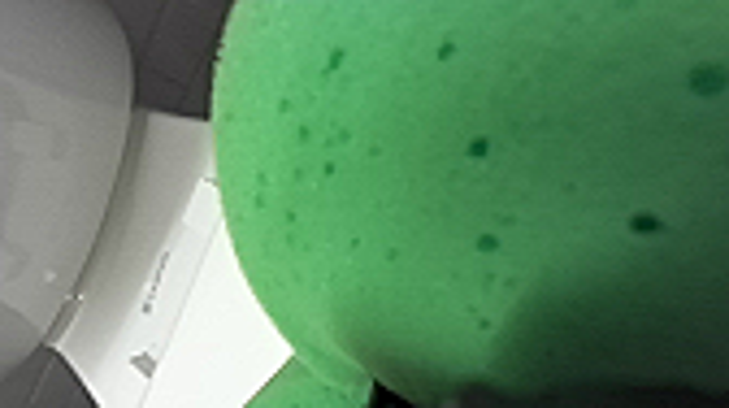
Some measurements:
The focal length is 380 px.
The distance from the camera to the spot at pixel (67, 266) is twenty-nine centimetres.
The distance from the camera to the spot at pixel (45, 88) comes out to twenty-five centimetres.
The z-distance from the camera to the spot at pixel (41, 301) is twenty-nine centimetres.
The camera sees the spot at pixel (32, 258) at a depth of twenty-seven centimetres.
